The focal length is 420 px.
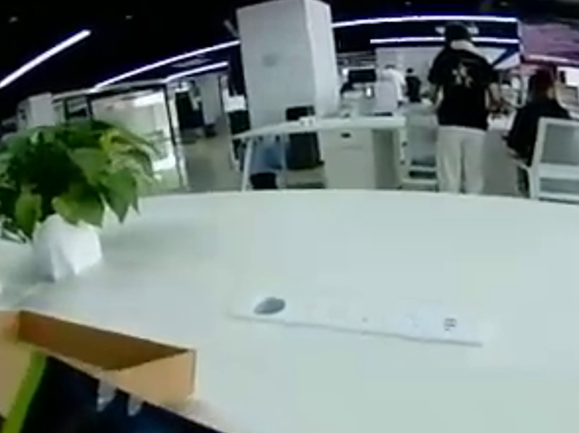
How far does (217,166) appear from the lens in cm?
541.7

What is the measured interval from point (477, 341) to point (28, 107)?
7.183 metres

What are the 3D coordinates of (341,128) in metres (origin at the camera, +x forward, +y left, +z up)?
(3.138, -0.394, 0.683)

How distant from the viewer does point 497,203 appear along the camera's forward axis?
835 millimetres

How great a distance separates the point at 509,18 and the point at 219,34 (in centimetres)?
434.4

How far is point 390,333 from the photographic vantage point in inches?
16.02

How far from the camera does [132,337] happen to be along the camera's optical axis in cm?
35.1

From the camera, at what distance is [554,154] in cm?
209.5

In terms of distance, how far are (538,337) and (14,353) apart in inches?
22.54

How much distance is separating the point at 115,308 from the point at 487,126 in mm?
2593

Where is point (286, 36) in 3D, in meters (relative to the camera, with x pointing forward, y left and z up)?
(5.292, 0.043, 2.480)

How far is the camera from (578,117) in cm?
222.3

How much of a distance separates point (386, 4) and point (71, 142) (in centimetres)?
634.5

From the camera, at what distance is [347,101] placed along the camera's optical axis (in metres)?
5.332

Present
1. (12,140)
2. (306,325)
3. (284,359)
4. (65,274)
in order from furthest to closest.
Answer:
(65,274)
(12,140)
(306,325)
(284,359)

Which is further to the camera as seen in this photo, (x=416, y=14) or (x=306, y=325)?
(x=416, y=14)

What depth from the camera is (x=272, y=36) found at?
17.536 feet

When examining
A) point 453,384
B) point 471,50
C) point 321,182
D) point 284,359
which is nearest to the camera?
point 453,384

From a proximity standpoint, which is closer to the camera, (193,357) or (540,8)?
(193,357)

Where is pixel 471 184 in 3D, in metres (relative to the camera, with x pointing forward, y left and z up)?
(2.564, -1.191, 0.254)

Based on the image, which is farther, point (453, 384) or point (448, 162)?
point (448, 162)

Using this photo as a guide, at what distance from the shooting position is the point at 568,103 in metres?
2.333

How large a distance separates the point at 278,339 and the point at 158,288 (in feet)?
0.830
